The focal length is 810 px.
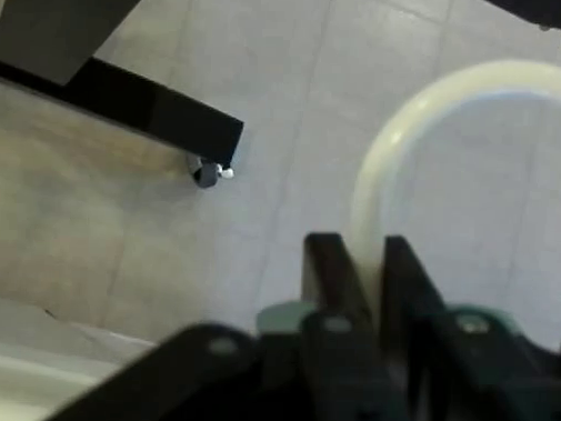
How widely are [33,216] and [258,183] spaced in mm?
360

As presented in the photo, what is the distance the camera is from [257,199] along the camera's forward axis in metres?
1.317

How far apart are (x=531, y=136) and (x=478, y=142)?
116mm

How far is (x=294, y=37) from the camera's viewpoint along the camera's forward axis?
4.447ft

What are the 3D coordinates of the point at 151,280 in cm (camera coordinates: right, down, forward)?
(-19.9, 10.8, 124.4)

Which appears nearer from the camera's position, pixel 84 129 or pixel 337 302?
pixel 337 302

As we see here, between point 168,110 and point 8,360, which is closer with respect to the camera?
point 8,360

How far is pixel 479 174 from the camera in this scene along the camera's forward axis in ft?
4.865

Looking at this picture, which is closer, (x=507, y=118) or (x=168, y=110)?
(x=168, y=110)

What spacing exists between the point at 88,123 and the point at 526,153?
0.799 m

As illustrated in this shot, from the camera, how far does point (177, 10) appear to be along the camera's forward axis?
4.189 ft

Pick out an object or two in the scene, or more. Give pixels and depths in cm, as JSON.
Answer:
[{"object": "hook", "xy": [506, 79], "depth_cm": 15.5}]

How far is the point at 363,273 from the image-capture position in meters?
0.163

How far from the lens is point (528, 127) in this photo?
1.528 metres

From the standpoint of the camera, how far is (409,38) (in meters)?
1.441

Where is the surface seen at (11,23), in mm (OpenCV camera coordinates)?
(-278, -193, 819)

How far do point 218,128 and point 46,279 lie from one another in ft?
1.109

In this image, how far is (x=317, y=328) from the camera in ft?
0.419
